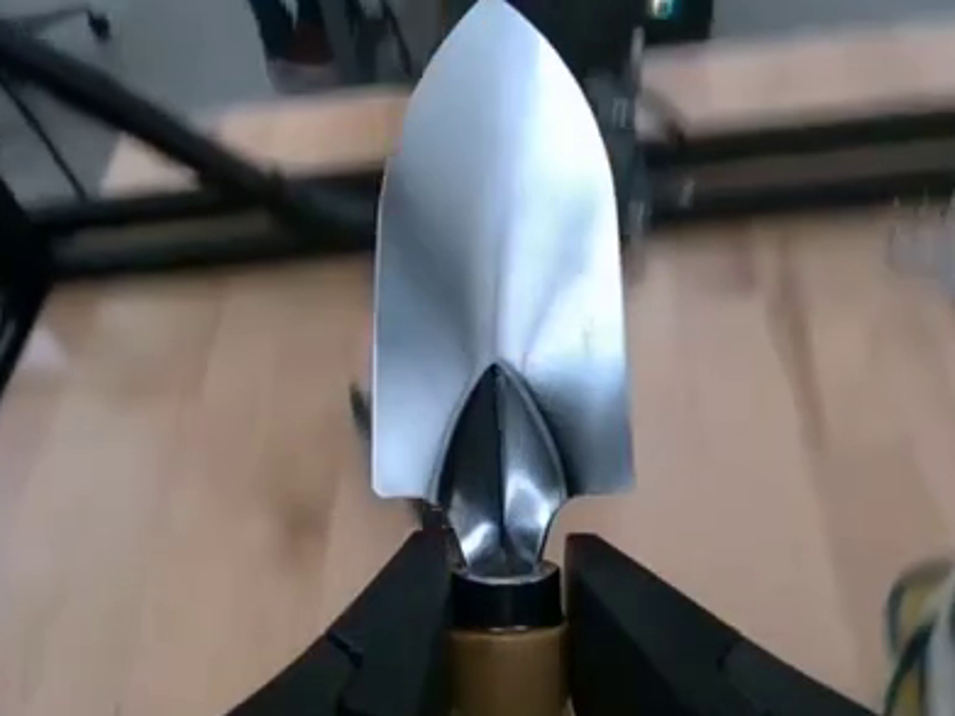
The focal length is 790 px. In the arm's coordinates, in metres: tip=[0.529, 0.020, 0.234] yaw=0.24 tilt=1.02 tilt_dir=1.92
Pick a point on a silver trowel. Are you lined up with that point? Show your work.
Silver trowel: at (499, 270)
Where the gripper would land if lowered vertically: (516, 573)
Error right in the picture ≈ 0.003 m
Error up in the picture ≈ 0.029 m
Picture right, in the arm's axes = (cos(yaw), sin(yaw)) = (cos(0.24), sin(0.24)) = (0.971, 0.238)
Picture up, in the arm's axes = (-sin(yaw), cos(yaw)) = (-0.238, 0.971)
Move = error right × picture right + error up × picture up = 0.003 × (0.971, 0.238) + 0.029 × (-0.238, 0.971) = (-0.004, 0.029) m
Goal = tip + move = (0.529, 0.020) + (-0.004, 0.029) = (0.525, 0.049) m
Length of the move = √((-0.004)² + 0.029²) = 0.029 m
Lined up (within 0.02 m)? 0.029 ≥ 0.02, so no
